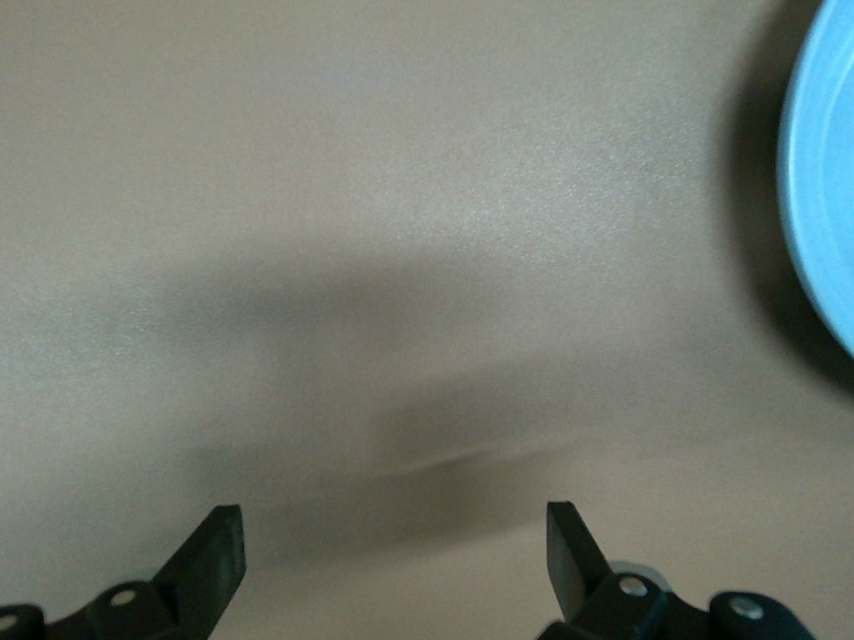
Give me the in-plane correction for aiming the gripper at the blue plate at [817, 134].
Move 0.140 meters to the right and 0.121 meters up.
